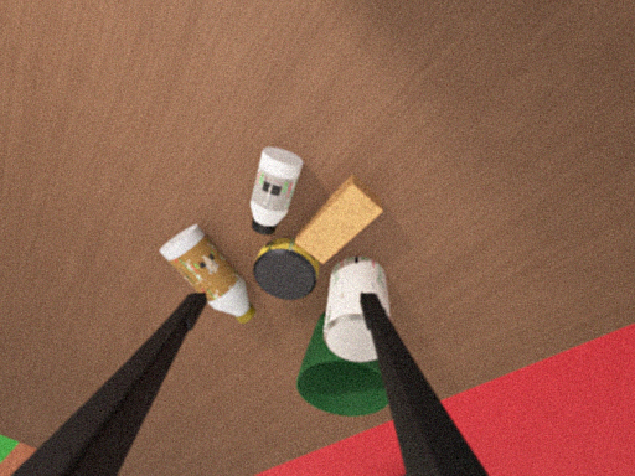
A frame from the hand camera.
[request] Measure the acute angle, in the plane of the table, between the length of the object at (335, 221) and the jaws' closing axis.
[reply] 51 degrees
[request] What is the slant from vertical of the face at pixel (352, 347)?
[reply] 90 degrees
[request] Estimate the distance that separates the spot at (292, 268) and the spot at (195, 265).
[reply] 4.7 in
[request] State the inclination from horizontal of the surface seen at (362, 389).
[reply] 82 degrees
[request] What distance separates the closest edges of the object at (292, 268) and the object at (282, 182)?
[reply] 0.7 in
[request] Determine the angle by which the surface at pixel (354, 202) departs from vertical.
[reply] 90 degrees
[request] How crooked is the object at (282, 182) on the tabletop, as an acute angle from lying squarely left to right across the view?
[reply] 71 degrees
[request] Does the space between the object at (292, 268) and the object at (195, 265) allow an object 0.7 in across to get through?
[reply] yes
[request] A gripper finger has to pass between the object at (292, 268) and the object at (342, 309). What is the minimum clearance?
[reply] 0.7 in
